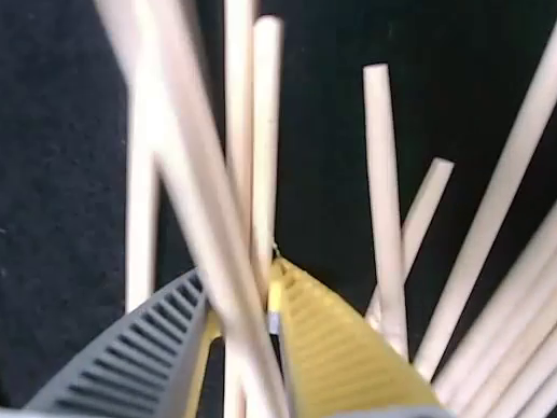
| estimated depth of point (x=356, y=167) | 5.3 in |
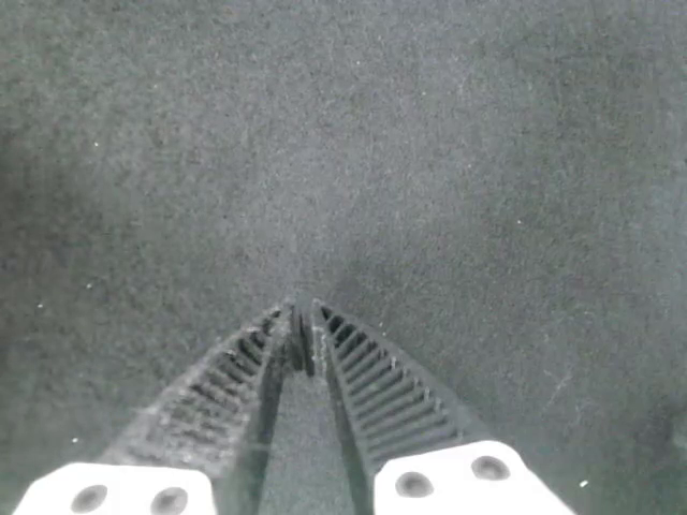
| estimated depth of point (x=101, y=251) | 6.8 in |
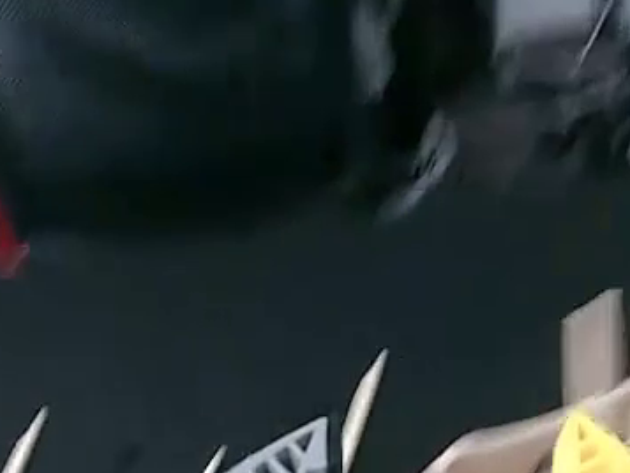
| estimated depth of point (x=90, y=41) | 30.1 in |
